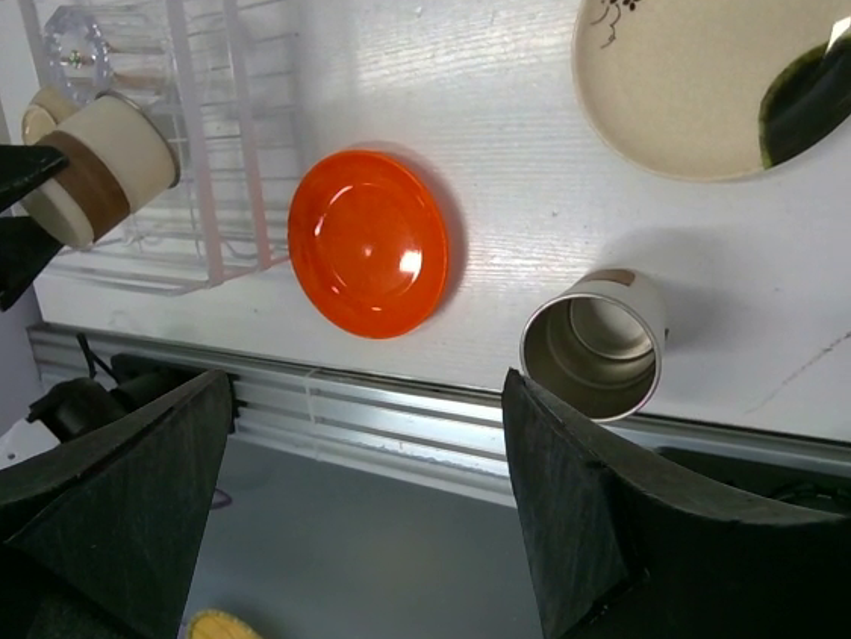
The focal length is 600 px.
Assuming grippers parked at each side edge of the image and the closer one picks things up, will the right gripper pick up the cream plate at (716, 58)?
yes

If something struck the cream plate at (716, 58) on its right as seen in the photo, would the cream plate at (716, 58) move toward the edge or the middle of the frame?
the middle

